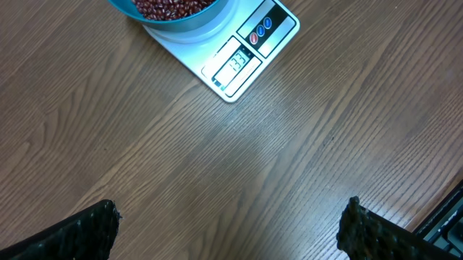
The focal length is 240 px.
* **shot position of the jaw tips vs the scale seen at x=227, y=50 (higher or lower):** lower
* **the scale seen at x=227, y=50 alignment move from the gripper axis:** left by 0.7 cm / up by 2.9 cm
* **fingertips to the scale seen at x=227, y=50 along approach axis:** 26.4 cm
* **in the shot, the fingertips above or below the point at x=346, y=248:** above
